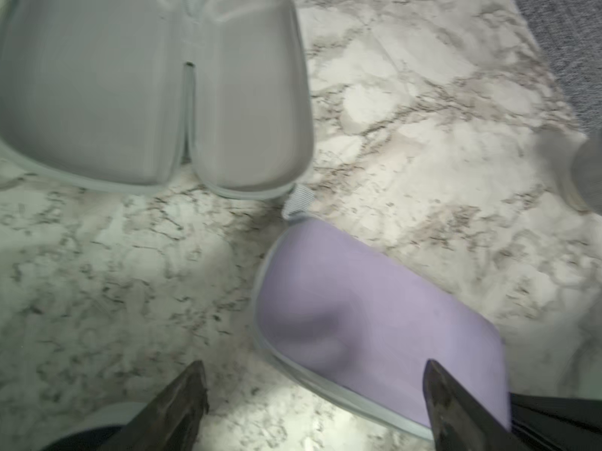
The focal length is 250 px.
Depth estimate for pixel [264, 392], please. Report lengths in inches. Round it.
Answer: 6 inches.
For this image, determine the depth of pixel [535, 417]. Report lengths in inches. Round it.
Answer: 6 inches.
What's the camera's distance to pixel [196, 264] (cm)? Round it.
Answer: 16 centimeters.
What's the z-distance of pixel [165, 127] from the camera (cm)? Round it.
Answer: 18 centimeters.
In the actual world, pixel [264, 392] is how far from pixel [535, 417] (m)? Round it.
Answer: 0.16 meters.
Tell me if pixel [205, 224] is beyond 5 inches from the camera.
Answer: Yep.
